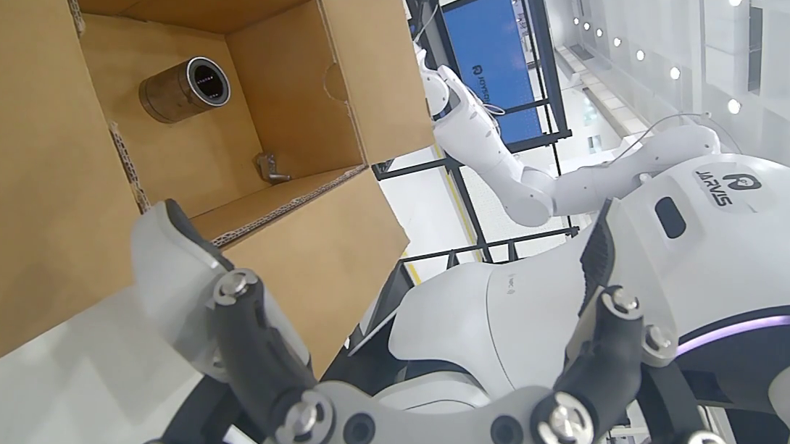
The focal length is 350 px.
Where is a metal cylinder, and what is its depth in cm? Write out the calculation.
Pixel: (195, 86)
Edges: (143, 106), (225, 74)
Apparent size = sqrt((225 - 143)**2 + (106 - 74)**2) = 88 px
Real size ~ 8.6 cm
Distance from the camera = focal length * real size / apparent size = 350 * 8.6 / 88 = 34.2 cm
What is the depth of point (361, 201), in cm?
41.1
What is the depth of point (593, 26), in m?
6.220
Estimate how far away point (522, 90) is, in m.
3.232
